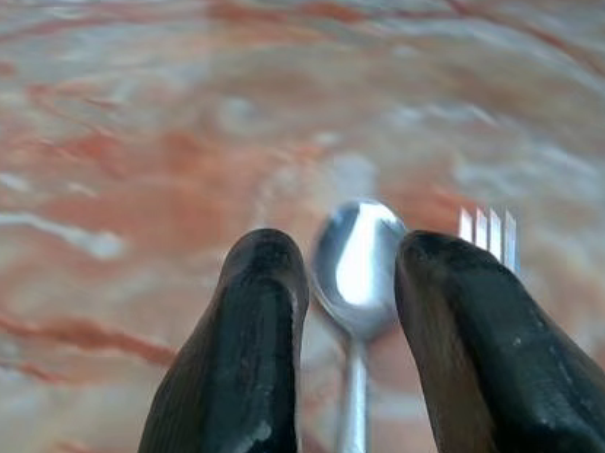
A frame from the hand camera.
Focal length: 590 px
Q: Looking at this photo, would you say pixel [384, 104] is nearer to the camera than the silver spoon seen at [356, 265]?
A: No.
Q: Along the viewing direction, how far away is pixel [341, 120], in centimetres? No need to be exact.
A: The depth is 33cm.
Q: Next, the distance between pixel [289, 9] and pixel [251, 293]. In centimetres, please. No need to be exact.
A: Close to 45cm.
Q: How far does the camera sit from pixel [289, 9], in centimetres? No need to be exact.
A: I'd say 48cm.
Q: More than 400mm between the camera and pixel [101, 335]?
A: No.
